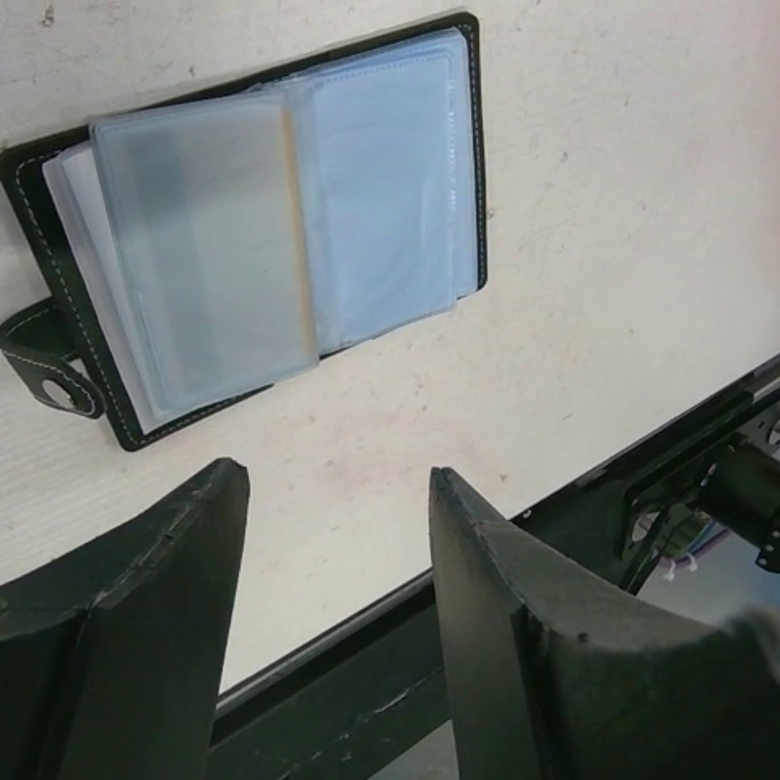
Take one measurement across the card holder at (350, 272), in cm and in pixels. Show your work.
Real size: about 16.5 cm
Edge pixels: (12, 316), (482, 174)
Size in pixels = sqrt((482 - 12)^2 + (316 - 174)^2) = 491 px
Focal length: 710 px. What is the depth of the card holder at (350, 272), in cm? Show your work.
Depth = focal length * real size / size in pixels = 710 * 16.5 / 491 = 23.9 cm
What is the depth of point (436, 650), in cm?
43.3
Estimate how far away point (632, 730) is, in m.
0.05
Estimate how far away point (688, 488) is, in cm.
51.5
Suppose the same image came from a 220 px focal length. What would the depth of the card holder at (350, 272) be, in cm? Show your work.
Depth = focal length * real size / size in pixels = 220 * 16.5 / 491 = 7.4 cm
